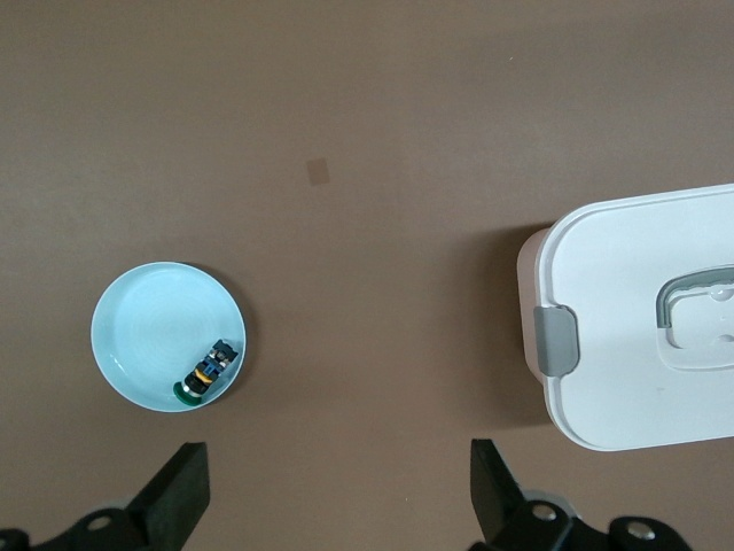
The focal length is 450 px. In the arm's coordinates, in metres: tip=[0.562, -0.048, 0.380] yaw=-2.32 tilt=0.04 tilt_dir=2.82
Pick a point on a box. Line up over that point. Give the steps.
Box: pixel (642, 333)
Spot straight below the gripper: (357, 293)
Error right in the image ≈ 0.261 m
Error up in the image ≈ -0.019 m
Image right, in the arm's axes = (cos(yaw), sin(yaw)) = (cos(-2.32), sin(-2.32)) = (-0.681, -0.732)
Image up, in the arm's axes = (-sin(yaw), cos(yaw)) = (0.732, -0.681)
Move = error right × image right + error up × image up = 0.261 × (-0.681, -0.732) + (-0.019) × (0.732, -0.681) = (-0.192, -0.178) m
Goal = tip + move = (0.562, -0.048) + (-0.192, -0.178) = (0.370, -0.226) m
Length of the move = √((-0.192)² + (-0.178)²) = 0.262 m
Lined up to begin with (within 0.02 m)? 0.262 ≥ 0.02, so no
